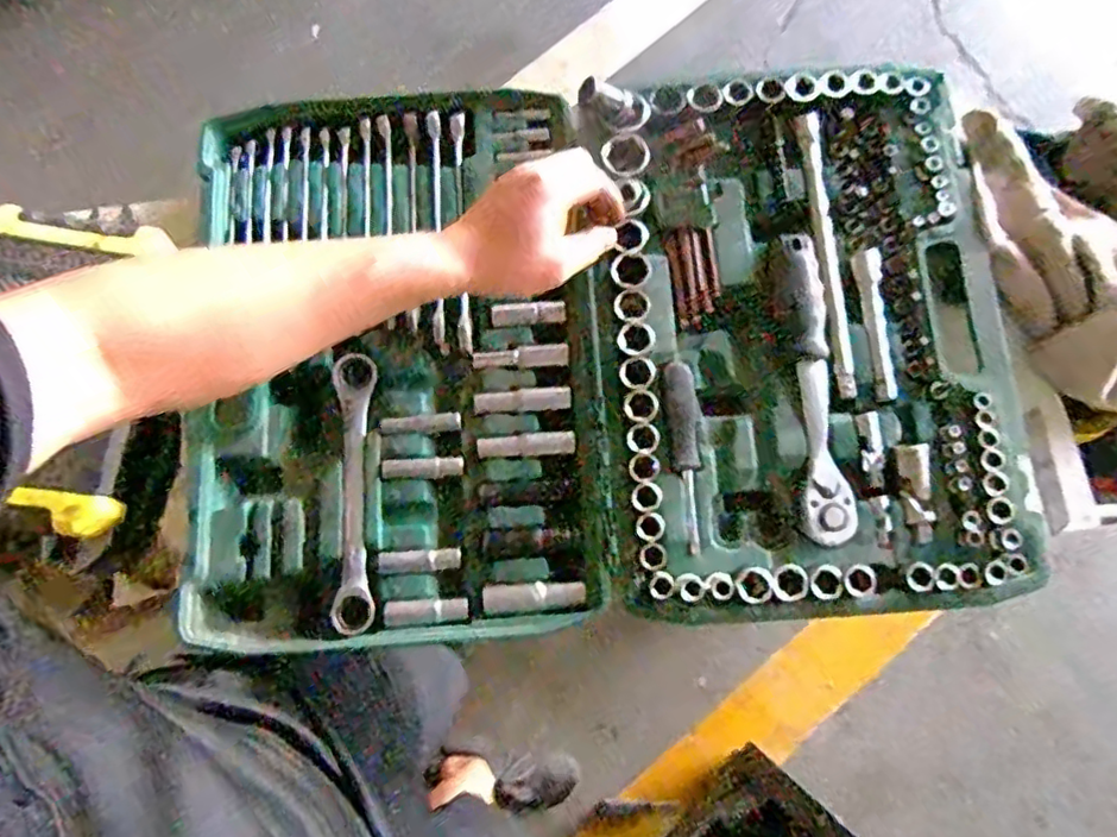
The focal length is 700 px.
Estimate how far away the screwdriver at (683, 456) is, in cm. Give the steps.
Opposite edges: (675, 358), (700, 552)
True span across the line of sight ≈ 15.2 cm
Apparent span = √((700 - 675)² + (552 - 358)²) = 196 px
Distance = focal length · true span / apparent span = 700 · 15.2 / 196 = 54.3 cm
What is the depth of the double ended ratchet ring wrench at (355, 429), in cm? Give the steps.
Opposite edges: (355, 352), (351, 636)
True span across the line of sight ≈ 22.2 cm
Apparent span = √((355 - 351)² + (636 - 352)²) = 284 px
Distance = focal length · true span / apparent span = 700 · 22.2 / 284 = 54.7 cm
